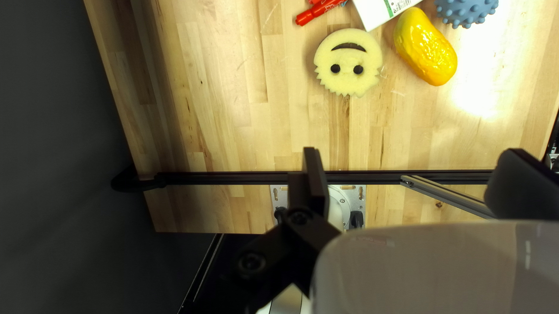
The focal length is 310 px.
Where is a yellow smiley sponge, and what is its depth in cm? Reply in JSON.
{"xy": [348, 56], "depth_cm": 46.6}
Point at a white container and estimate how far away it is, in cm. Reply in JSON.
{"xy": [375, 14], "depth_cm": 44.1}
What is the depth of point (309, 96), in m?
0.536
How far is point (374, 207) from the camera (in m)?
0.614
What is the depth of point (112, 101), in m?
0.615
